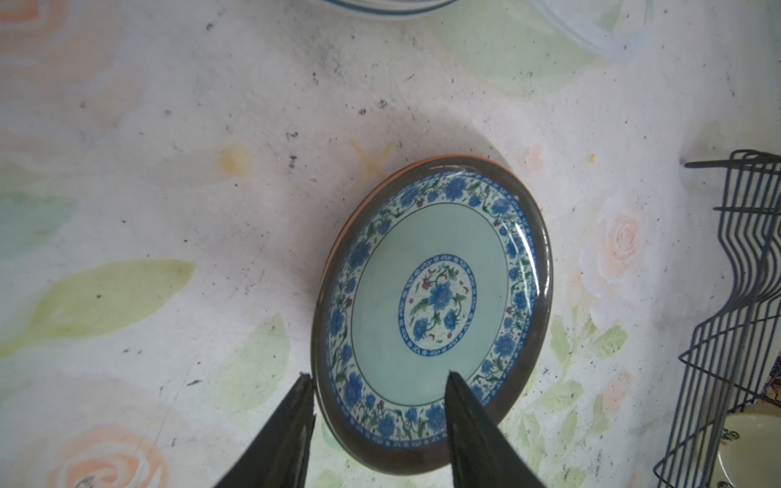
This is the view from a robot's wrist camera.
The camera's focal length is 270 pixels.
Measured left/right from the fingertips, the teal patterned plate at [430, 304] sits 31 mm to the right.
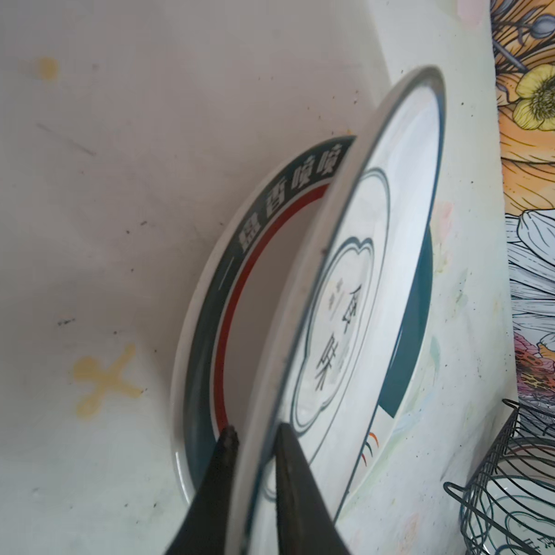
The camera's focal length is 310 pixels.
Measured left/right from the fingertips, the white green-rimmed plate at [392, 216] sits 70 mm to the right.
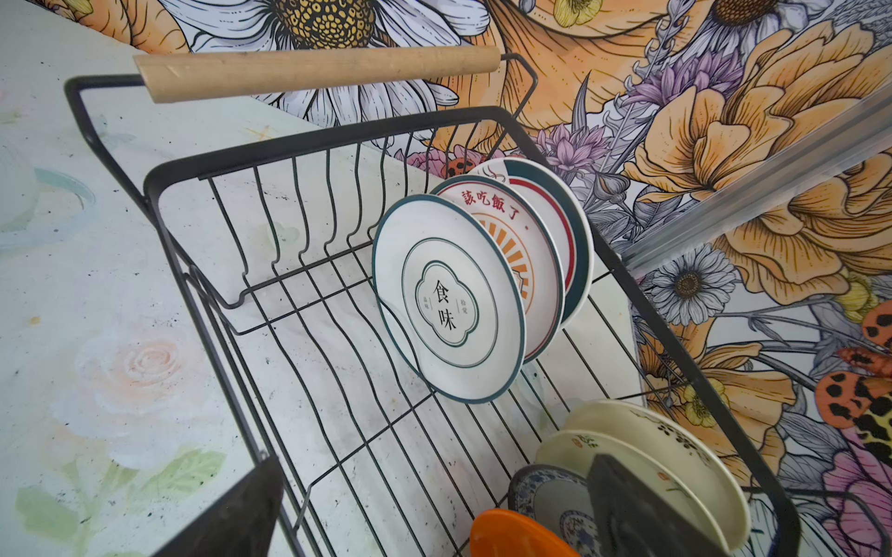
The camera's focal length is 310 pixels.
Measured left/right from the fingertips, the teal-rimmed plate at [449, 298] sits 13 mm to the right.
